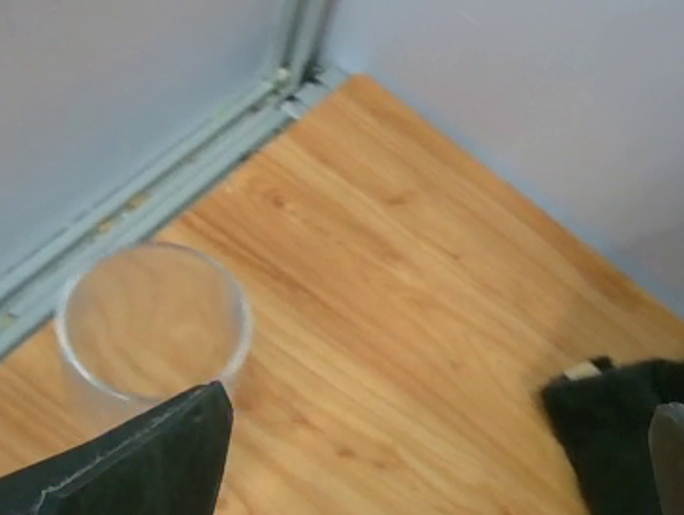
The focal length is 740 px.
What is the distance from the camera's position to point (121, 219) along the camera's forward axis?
530 mm

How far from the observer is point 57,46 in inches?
15.69

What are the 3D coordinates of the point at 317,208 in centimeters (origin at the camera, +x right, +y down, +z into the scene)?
(-1.6, -3.3, 52.7)

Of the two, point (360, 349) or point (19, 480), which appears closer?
point (19, 480)

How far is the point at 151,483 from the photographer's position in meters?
0.115

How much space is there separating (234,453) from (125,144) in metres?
0.223

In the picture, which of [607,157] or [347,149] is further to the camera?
[347,149]

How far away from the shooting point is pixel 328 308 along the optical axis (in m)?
0.485

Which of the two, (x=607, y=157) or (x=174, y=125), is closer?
(x=607, y=157)

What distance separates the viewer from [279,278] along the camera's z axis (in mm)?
489

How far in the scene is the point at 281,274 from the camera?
49.1cm

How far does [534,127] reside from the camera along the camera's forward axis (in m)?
0.547

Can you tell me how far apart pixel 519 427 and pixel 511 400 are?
0.019 m

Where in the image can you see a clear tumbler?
(155,317)

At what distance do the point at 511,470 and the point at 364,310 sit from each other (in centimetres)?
14.2

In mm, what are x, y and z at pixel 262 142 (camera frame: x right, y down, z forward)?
(-57, -84, 568)

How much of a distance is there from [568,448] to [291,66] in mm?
373

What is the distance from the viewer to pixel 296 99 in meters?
0.613
